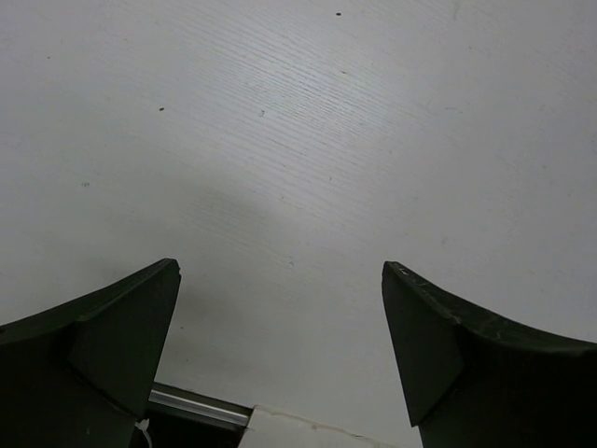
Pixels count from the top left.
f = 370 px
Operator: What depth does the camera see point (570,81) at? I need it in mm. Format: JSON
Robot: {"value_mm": 333}
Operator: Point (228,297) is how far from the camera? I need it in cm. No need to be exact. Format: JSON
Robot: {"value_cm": 30}
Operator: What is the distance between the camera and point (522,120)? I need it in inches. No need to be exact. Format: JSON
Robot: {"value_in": 13}
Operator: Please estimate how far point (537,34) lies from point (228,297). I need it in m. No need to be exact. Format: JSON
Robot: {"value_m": 0.35}
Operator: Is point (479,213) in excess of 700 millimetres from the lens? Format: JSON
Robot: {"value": false}
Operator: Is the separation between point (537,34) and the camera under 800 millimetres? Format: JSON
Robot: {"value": true}
